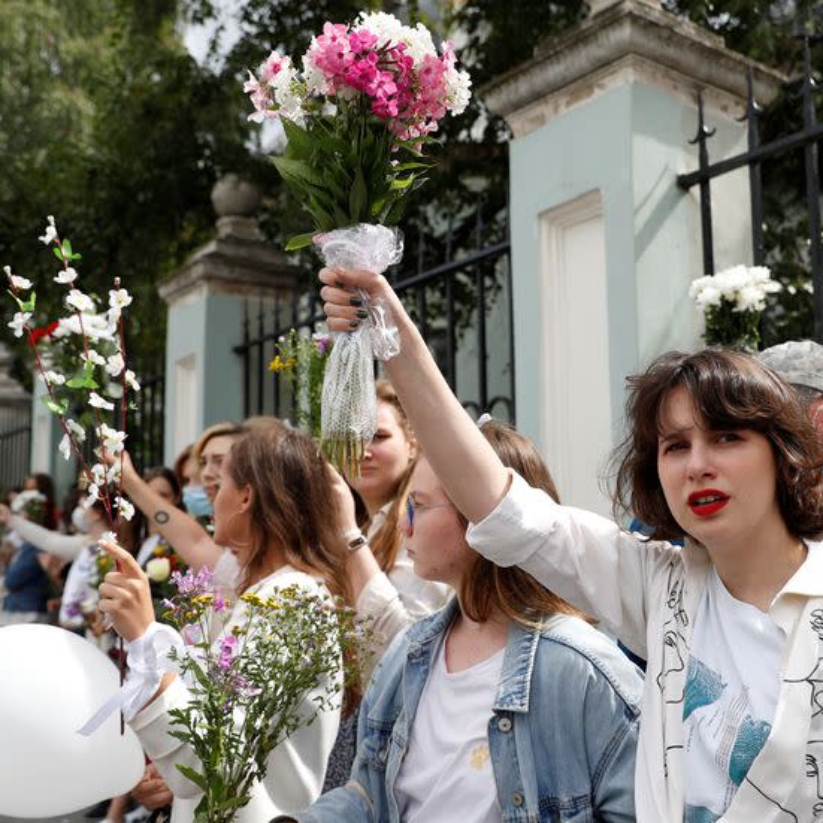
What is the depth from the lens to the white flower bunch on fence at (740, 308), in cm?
305.1
